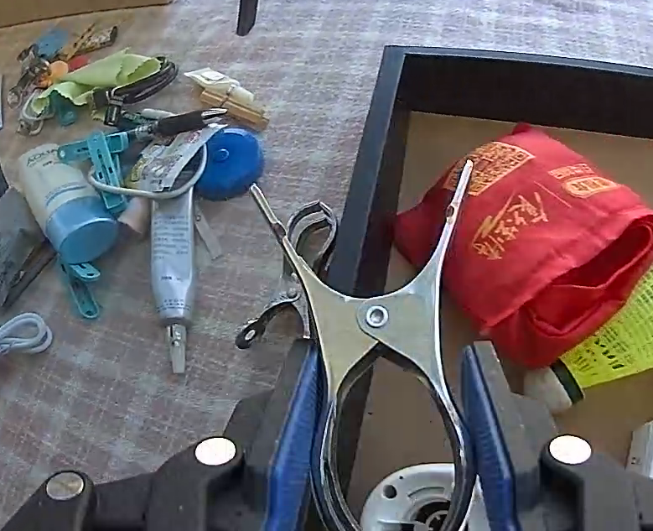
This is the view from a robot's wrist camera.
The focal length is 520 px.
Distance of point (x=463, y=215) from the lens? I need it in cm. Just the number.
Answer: 23.2
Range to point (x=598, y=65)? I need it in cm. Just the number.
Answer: 26.1
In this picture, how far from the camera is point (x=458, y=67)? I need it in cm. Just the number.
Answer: 28.7
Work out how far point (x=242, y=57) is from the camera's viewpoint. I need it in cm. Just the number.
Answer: 38.3
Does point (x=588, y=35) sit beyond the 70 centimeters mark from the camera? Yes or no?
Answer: No.
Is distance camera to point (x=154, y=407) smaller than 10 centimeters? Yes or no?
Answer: No.
